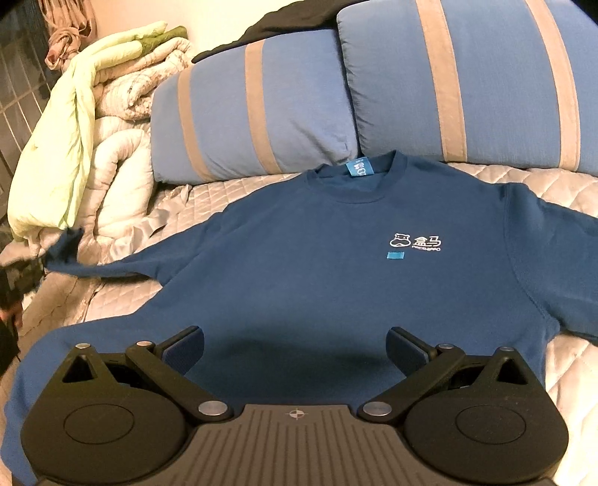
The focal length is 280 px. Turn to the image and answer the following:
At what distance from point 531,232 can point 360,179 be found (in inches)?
10.80

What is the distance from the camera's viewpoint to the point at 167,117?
1.931 feet

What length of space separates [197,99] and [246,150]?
18.3cm

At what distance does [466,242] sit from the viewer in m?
0.26

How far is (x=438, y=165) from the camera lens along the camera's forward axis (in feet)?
1.16

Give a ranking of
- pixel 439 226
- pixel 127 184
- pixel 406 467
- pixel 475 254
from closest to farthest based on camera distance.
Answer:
pixel 406 467
pixel 475 254
pixel 439 226
pixel 127 184

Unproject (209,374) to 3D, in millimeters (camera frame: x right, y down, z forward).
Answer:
(-84, 108, 240)

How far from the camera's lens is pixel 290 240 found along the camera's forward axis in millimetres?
351

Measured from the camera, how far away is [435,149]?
0.39m

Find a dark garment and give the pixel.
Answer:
[283, 18]

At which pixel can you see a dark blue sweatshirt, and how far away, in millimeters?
(318, 269), 300 millimeters

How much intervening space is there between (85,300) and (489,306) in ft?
2.25

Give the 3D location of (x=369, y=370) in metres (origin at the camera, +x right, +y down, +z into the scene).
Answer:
(0.055, 0.084, 0.197)

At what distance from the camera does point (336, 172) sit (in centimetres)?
46.2

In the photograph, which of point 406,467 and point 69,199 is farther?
point 69,199

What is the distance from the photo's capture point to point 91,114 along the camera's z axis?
47.7cm

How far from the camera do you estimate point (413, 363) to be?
9.6 cm

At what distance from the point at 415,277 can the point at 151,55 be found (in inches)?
38.30

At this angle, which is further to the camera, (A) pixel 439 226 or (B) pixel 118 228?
(B) pixel 118 228

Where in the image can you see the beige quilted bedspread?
(552, 183)
